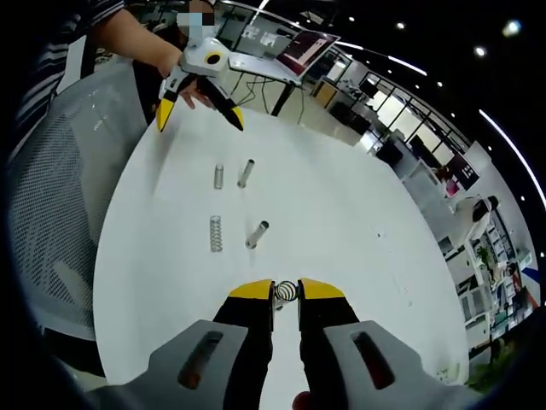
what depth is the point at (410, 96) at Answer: Measured from the camera, the point at (410, 96) is 3825 millimeters away.
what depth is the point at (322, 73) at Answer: Measured from the camera, the point at (322, 73) is 4483 millimeters away.
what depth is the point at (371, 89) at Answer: Measured from the camera, the point at (371, 89) is 3597 millimeters away.
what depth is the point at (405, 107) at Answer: Measured from the camera, the point at (405, 107) is 4031 millimeters away.
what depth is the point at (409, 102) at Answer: Measured from the camera, the point at (409, 102) is 3914 millimeters away.
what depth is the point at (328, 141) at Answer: Measured from the camera, the point at (328, 141) is 707 millimeters away.
